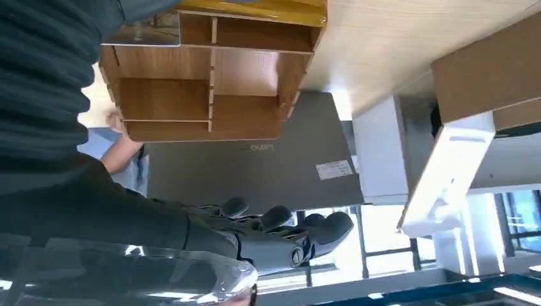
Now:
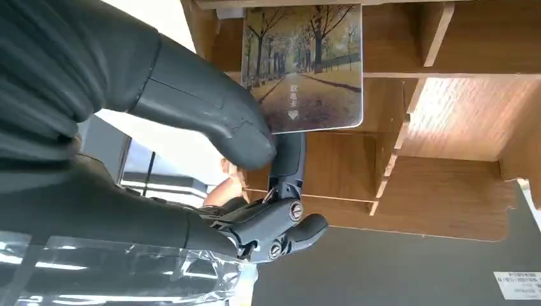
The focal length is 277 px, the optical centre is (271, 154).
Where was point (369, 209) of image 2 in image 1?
[207, 127]
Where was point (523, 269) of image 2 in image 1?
[330, 160]
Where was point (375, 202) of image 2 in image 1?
[209, 121]
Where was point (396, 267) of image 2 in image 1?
[251, 175]
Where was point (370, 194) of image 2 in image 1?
[206, 116]
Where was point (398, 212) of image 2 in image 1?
[231, 127]
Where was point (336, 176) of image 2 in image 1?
[183, 105]
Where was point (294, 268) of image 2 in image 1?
[175, 187]
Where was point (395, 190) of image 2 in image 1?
[229, 113]
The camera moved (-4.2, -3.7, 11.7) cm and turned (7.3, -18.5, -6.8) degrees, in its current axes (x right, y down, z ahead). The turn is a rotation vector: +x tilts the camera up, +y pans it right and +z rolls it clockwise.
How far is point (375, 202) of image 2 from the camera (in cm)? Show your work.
Match in image 1: (209, 121)
Lens distortion: small
Without the rotation = (209, 121) rotated by (-7.3, 18.5, 6.8) degrees = (302, 155)
Parallax in x = 302 - 375 = -73 px
Pixels from centre = 302 - 271 = 31 px
Depth = (focal length · move right - pixels from centre · move ahead) / parallax = (277 · (-4.2) - 31 · 11.7) / (-73) = (-1163.4 - 362.7) / (-73) = -1526.1 / (-73) = 20.9 cm
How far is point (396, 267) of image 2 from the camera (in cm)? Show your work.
Match in image 1: (251, 175)
Lens distortion: small
Without the rotation = (251, 175) rotated by (-7.3, 18.5, 6.8) degrees = (338, 215)
Parallax in x = 338 - 396 = -58 px
Pixels from centre = 338 - 271 = 67 px
Depth = (focal length · move right - pixels from centre · move ahead) / parallax = (277 · (-4.2) - 67 · 11.7) / (-58) = (-1163.4 - 783.9) / (-58) = -1947.3 / (-58) = 33.6 cm
